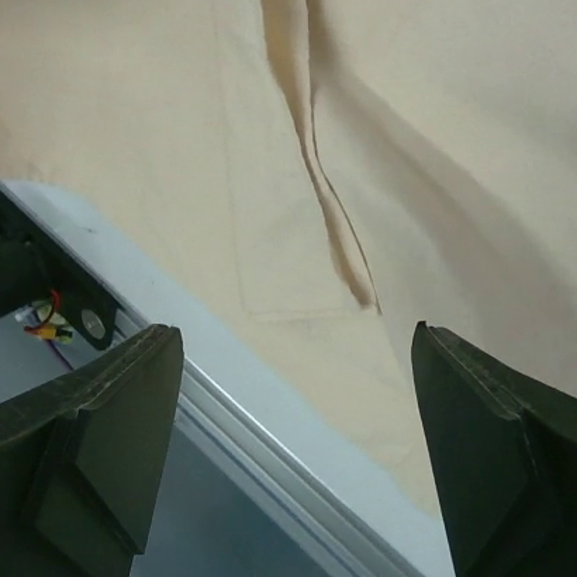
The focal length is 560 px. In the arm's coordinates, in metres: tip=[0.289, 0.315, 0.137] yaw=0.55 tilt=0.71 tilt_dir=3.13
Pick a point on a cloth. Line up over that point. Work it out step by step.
Cloth: pixel (366, 131)
Spot straight below the gripper: (460, 189)
Offset right in the image ≈ -0.045 m
Offset up in the image ≈ 0.018 m
Image right, in the arm's axes = (cos(yaw), sin(yaw)) = (cos(0.55), sin(0.55)) = (0.853, 0.523)
Image up, in the arm's axes = (-sin(yaw), cos(yaw)) = (-0.523, 0.853)
Move = offset right × image right + offset up × image up = -0.045 × (0.853, 0.523) + 0.018 × (-0.523, 0.853) = (-0.048, -0.008) m
Goal = tip + move = (0.289, 0.315) + (-0.048, -0.008) = (0.241, 0.307) m
Distance to move = √((-0.048)² + (-0.008)²) = 0.049 m
Lined up to begin with (within 0.02 m)? 0.049 ≥ 0.02, so no
